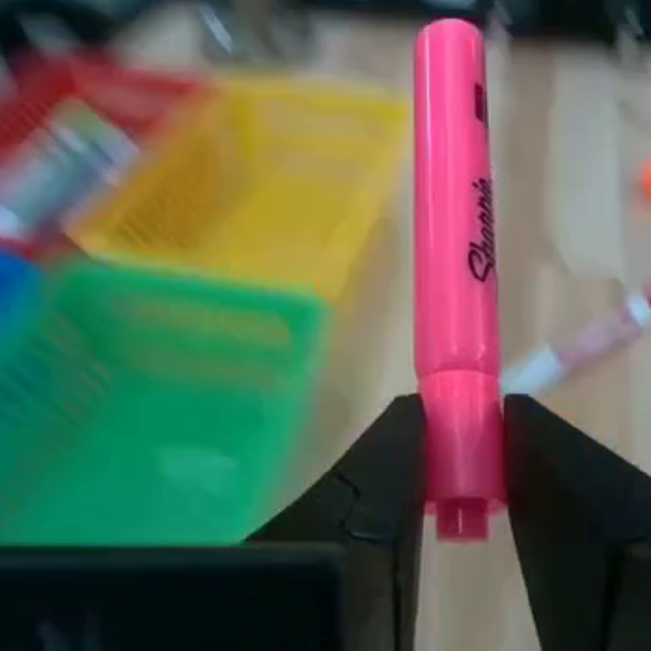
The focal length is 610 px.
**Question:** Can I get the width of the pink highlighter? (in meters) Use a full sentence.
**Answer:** The pink highlighter measures 0.016 meters across.

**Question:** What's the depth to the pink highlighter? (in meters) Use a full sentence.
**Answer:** The camera sees the pink highlighter at a depth of 0.116 meters.

